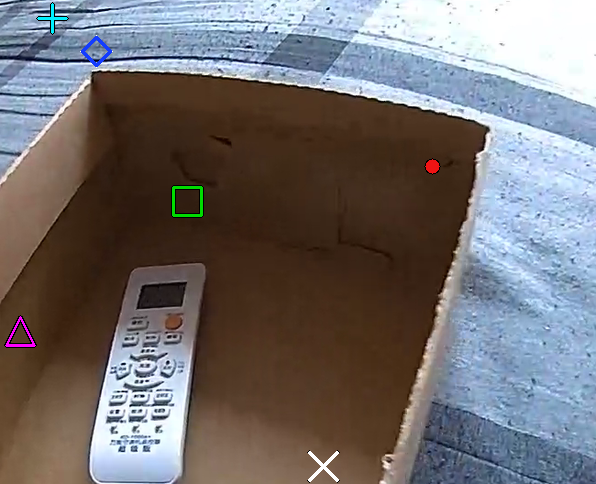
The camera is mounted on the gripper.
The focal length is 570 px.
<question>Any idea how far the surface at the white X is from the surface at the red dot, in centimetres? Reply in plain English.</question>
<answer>15.5 cm or so.</answer>
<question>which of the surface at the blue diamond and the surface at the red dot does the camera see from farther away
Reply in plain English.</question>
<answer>The surface at the blue diamond is deeper.</answer>
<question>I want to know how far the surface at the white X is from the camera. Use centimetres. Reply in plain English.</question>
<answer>Roughly 26.0 cm.</answer>
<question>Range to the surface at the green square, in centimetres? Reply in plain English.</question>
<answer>35.4 cm.</answer>
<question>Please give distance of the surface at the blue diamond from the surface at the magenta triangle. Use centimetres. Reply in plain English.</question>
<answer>Somewhere around 35.2 cm.</answer>
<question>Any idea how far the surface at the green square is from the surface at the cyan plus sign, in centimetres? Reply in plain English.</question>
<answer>approx 41.5 cm</answer>
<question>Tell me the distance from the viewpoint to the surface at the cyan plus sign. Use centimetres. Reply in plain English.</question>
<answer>The surface at the cyan plus sign sits about 59.8 cm away.</answer>
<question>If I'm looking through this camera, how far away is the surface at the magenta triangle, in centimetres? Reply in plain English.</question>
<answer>It's 28.2 cm away.</answer>
